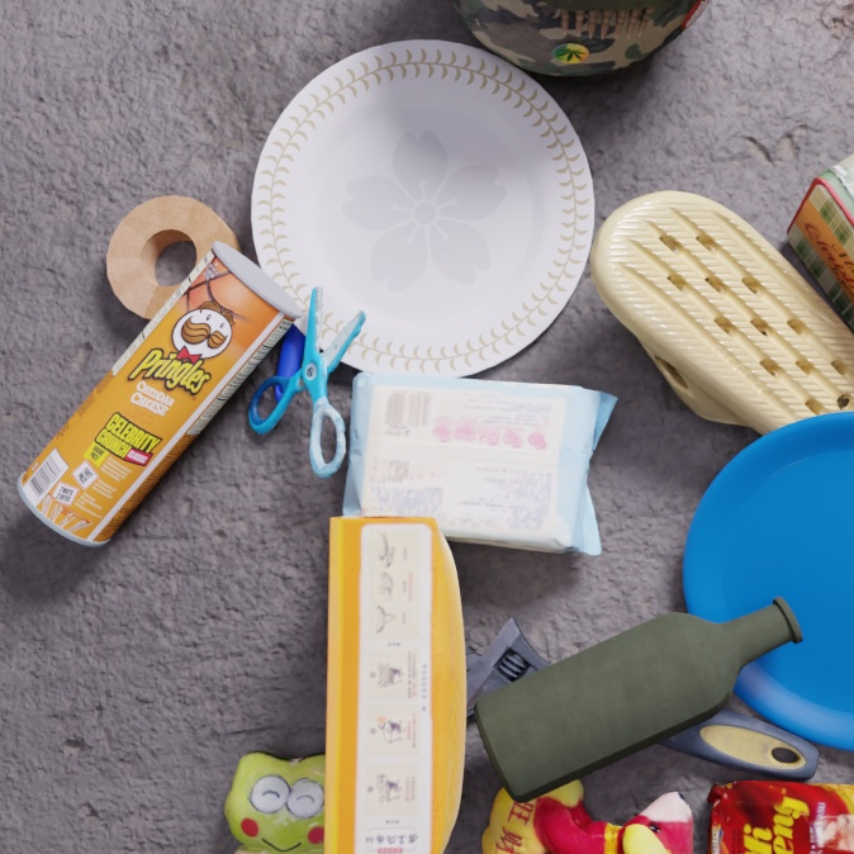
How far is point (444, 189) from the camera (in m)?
0.820
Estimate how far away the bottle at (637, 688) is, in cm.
73.1
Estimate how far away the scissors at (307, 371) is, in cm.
80.4
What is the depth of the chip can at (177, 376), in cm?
79.7
